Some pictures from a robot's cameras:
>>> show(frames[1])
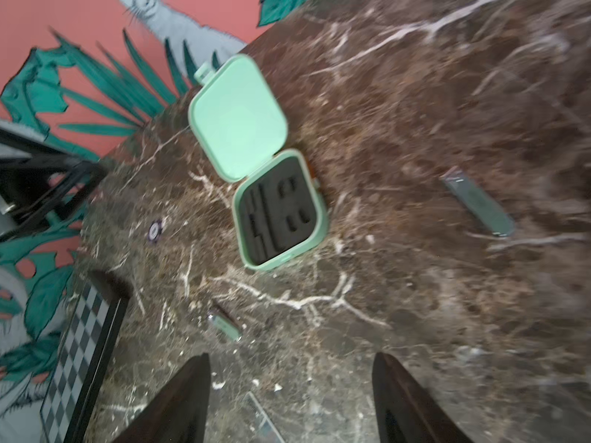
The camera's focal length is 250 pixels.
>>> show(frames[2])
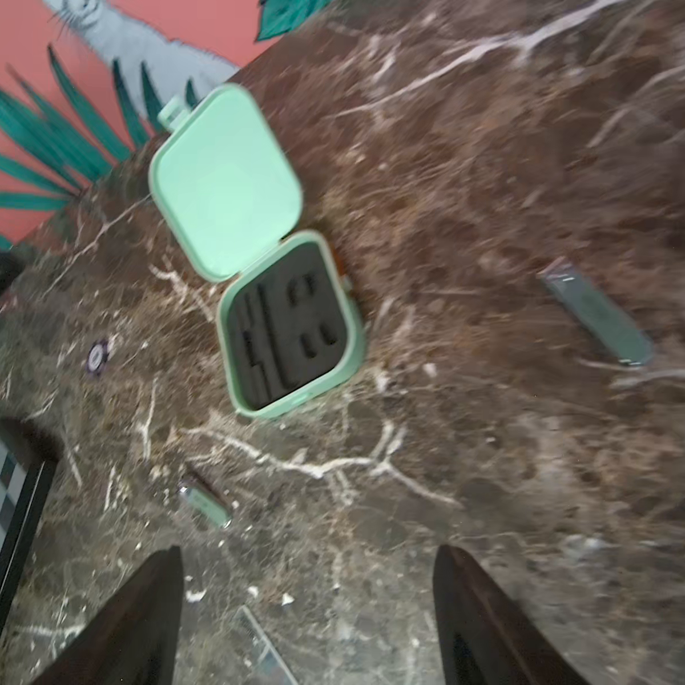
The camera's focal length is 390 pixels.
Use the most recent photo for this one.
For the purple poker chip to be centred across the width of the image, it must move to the right.
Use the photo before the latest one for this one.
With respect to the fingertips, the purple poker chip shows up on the left side of the frame.
